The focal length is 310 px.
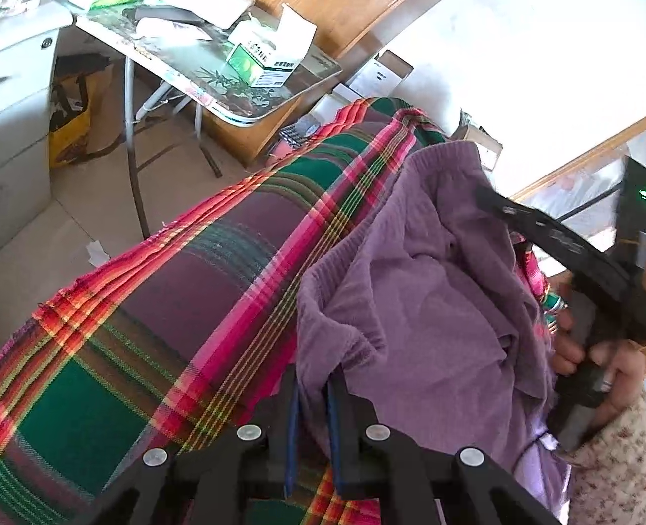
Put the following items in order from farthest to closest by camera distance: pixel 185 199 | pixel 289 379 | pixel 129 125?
1. pixel 185 199
2. pixel 129 125
3. pixel 289 379

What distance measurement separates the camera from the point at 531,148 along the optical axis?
116.2 centimetres

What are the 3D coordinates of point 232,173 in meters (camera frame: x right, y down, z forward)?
(-0.332, -0.336, 1.073)

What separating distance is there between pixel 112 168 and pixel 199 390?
3.132 ft

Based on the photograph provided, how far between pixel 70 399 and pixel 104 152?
0.981 meters

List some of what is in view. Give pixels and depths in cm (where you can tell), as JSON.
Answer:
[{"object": "plaid blanket", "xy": [127, 321], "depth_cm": 9.4}, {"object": "patterned sleeve", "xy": [616, 486]}]

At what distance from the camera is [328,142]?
254 mm

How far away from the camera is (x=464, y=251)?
0.236 metres

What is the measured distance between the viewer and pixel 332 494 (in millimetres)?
110

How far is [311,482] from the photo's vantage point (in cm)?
10.8

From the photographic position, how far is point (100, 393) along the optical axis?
2.96 inches

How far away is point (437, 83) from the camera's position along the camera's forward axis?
1.170m

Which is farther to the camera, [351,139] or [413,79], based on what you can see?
[413,79]

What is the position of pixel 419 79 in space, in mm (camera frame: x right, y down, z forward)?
(449, -861, 1192)

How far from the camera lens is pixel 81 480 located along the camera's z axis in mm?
55

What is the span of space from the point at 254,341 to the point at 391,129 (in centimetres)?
30.8

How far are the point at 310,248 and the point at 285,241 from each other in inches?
0.71

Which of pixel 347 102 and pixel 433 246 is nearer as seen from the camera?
pixel 433 246
